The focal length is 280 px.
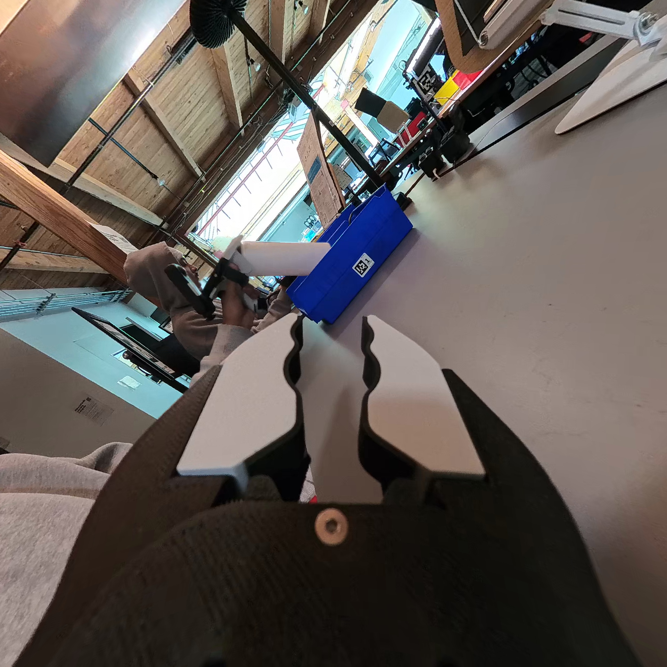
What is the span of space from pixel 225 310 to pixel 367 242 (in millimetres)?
316

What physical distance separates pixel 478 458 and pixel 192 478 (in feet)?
0.217

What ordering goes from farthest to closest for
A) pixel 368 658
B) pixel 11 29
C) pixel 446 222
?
1. pixel 11 29
2. pixel 446 222
3. pixel 368 658

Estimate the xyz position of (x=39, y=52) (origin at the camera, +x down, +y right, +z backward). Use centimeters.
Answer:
(-168.5, -176.8, -168.1)

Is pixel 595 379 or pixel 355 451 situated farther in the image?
pixel 355 451

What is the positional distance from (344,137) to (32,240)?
4.409m

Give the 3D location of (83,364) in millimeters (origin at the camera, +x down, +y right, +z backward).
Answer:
(409, -3289, -3677)

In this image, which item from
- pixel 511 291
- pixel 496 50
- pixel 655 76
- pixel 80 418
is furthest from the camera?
pixel 80 418

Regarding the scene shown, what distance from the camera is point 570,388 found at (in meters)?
0.145

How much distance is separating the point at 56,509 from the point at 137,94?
462.2 cm

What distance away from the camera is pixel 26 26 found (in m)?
1.647

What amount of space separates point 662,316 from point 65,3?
9.967ft

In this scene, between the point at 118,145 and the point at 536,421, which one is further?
the point at 118,145

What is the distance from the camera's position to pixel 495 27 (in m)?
0.279

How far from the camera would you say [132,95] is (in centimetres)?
327.1

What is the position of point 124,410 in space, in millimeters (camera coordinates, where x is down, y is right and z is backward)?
(997, -2714, -3641)

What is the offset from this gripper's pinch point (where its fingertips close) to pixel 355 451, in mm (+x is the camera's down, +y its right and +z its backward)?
(111, 20, -102)

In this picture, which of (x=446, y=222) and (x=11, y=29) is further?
(x=11, y=29)

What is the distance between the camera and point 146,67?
305.2 cm

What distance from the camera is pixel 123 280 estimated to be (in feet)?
5.953

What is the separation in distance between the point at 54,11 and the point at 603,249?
2998mm

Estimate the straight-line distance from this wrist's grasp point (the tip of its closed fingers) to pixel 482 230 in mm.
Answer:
288

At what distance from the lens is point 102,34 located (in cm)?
172.8

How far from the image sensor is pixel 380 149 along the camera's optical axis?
4358mm

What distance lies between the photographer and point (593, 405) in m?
0.132

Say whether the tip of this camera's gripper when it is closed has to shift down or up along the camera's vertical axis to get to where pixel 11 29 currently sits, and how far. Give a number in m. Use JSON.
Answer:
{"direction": "up", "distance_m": 1.773}

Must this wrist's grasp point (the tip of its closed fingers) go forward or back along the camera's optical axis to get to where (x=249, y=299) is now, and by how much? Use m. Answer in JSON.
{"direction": "forward", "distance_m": 0.441}
